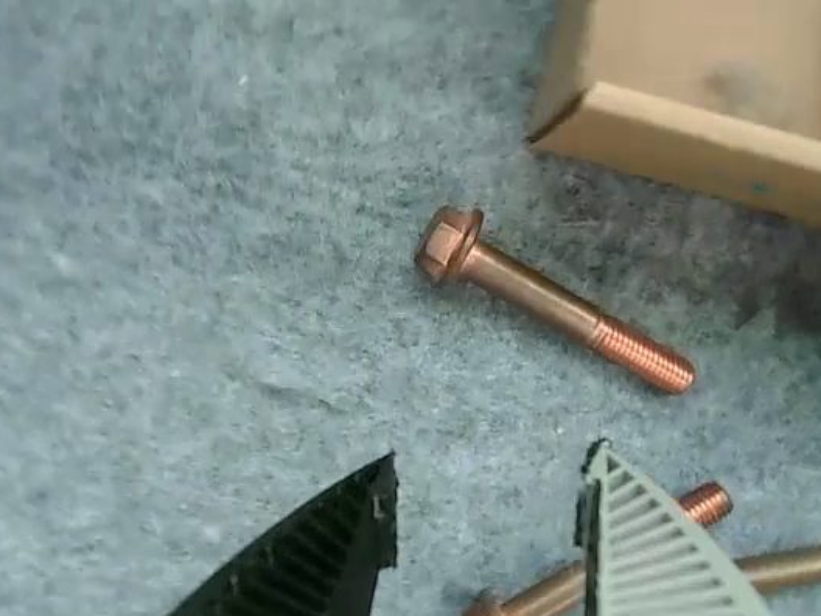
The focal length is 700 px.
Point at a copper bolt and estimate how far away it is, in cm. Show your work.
Position in the image: (453, 249)
Endpoints: (424, 230), (647, 336)
Apparent size = √((647 − 424)² + (336 − 230)²) = 247 px
Actual size ≈ 6.0 cm
Distance = focal length × actual size ÷ apparent size = 700 × 6.0 ÷ 247 = 17.0 cm
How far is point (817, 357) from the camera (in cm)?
17.9
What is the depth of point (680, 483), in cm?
18.4
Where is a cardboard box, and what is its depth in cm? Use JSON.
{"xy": [716, 97], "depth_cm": 16.7}
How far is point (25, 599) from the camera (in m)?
0.18
